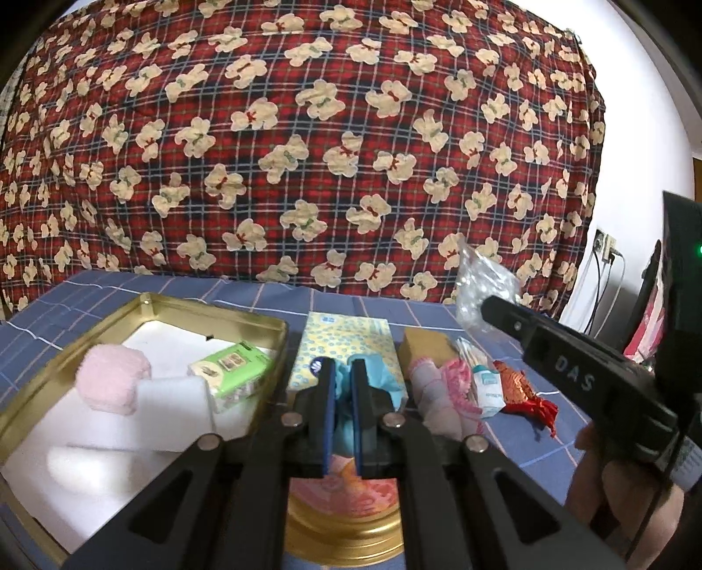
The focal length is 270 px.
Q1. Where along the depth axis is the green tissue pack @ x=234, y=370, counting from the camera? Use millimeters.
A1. 208 millimeters

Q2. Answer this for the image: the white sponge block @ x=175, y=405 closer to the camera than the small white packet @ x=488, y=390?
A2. yes

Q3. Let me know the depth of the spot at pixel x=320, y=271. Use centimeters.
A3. 48.3 centimeters

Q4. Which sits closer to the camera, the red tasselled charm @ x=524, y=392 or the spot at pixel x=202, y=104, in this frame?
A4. the red tasselled charm @ x=524, y=392

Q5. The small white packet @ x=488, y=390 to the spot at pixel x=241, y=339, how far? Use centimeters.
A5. 26.4 centimeters

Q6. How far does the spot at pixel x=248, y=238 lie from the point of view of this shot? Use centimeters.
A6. 42.5 centimeters

